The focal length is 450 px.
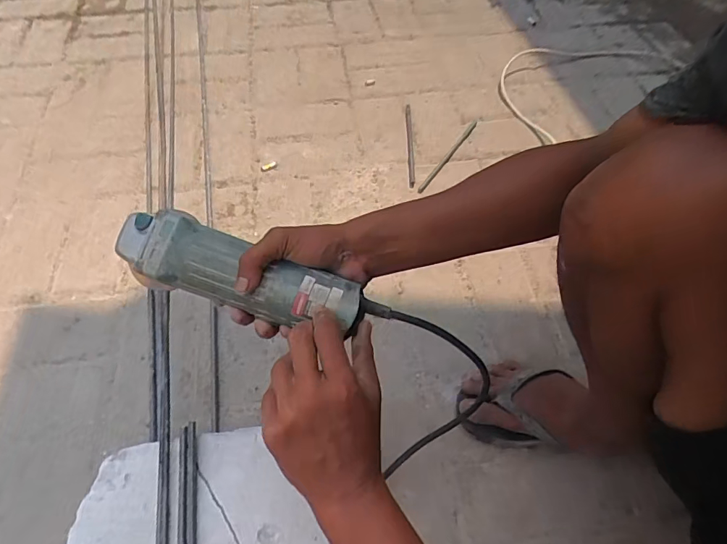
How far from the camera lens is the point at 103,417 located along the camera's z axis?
0.600 meters

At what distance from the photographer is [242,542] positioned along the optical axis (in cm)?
46.4

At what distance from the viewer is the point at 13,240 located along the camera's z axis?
777 millimetres

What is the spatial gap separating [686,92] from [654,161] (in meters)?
0.053

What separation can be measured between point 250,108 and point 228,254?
69.4 cm

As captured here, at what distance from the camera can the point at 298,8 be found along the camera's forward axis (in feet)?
4.220

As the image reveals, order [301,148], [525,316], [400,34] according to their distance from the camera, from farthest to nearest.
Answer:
[400,34] → [301,148] → [525,316]

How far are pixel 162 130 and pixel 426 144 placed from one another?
0.538 metres

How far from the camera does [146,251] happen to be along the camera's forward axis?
15.81 inches

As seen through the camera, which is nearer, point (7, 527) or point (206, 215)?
point (7, 527)

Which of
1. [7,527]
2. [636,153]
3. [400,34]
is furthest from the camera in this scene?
[400,34]

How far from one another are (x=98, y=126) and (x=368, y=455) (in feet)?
3.053

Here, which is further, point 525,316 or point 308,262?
point 525,316

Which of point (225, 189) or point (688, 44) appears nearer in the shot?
point (225, 189)

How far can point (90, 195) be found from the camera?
2.734ft

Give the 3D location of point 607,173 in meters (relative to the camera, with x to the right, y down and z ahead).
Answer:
(0.154, -0.062, 0.284)

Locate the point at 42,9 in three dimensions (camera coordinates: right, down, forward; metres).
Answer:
(-0.896, -0.732, 1.264)

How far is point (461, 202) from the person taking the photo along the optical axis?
43.1 centimetres

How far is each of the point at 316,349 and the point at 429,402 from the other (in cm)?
33.9

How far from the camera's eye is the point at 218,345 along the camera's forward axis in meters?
0.654

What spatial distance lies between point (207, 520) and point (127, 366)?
0.273m

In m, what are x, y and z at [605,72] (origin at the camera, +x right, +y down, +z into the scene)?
(0.611, -0.503, 1.142)

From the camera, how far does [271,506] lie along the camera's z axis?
1.589ft
